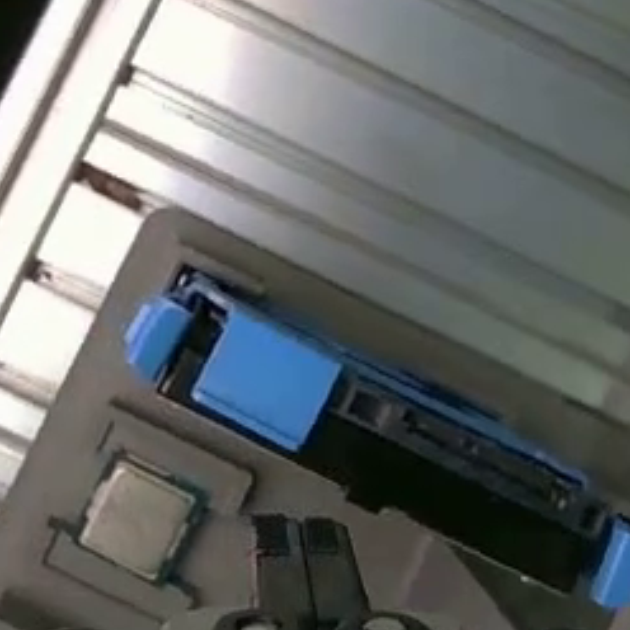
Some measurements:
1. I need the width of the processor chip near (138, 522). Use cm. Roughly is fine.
4 cm
